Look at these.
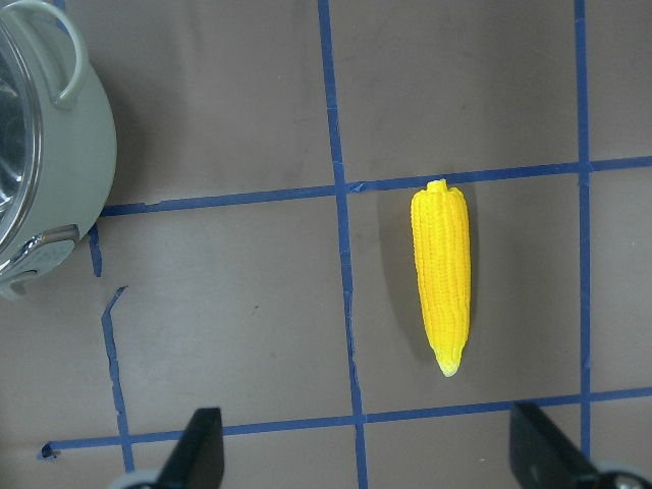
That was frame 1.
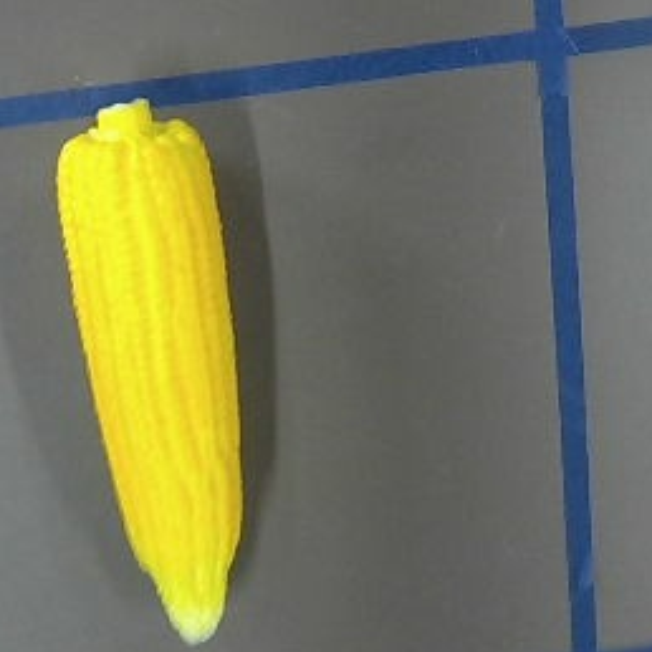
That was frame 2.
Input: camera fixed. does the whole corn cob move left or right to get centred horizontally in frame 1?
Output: Left.
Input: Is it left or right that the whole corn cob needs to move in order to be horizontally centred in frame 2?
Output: Right.
